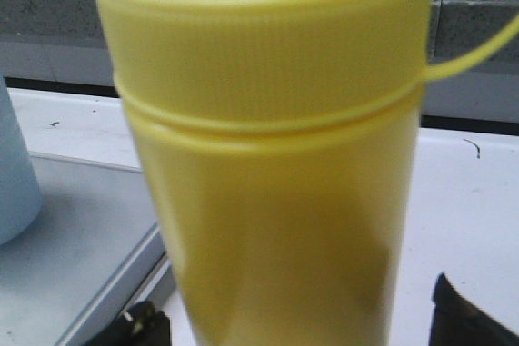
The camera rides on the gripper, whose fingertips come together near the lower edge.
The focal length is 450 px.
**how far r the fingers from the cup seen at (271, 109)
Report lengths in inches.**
Around 2.5 in to the cup seen at (271, 109).

